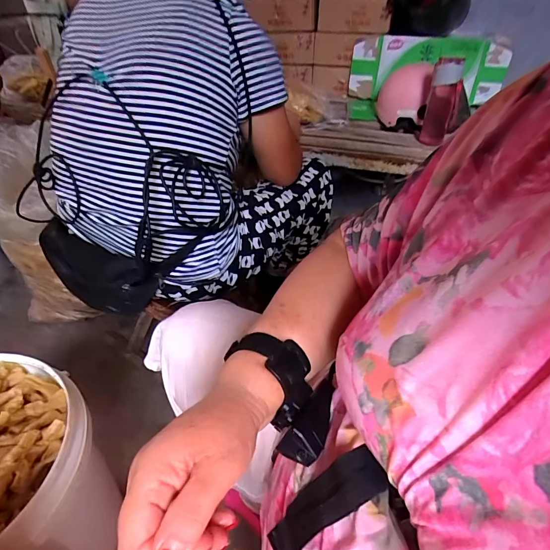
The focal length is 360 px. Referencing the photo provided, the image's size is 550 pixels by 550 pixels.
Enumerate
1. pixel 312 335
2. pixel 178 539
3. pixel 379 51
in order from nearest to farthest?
pixel 178 539
pixel 312 335
pixel 379 51

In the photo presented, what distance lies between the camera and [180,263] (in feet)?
2.11

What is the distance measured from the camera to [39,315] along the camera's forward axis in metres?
1.02

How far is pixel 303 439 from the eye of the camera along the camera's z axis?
0.27m

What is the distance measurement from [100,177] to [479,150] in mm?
544

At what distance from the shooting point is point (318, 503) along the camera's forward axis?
260 mm

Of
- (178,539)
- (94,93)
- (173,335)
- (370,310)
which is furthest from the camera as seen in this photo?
(94,93)

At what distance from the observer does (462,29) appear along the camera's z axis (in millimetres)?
1419

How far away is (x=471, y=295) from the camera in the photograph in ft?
0.62

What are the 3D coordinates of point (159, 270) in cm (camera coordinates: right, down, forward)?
(-20.2, -0.8, 63.4)

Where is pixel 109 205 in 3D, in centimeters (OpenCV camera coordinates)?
(-26.9, -11.3, 59.3)

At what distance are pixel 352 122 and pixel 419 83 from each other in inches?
9.65

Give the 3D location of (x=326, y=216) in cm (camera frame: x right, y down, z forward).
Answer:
(13.0, -14.8, 91.5)

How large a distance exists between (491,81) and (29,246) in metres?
1.61

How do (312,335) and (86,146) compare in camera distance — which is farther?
(86,146)

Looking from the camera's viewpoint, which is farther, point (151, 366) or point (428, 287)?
point (151, 366)

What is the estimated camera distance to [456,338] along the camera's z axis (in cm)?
18.3

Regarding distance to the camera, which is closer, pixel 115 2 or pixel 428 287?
pixel 428 287

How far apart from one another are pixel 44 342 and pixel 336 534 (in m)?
0.98

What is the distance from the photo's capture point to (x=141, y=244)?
611mm

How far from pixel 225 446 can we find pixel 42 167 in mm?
592

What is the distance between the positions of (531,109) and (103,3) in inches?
24.25

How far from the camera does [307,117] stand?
1.25 meters
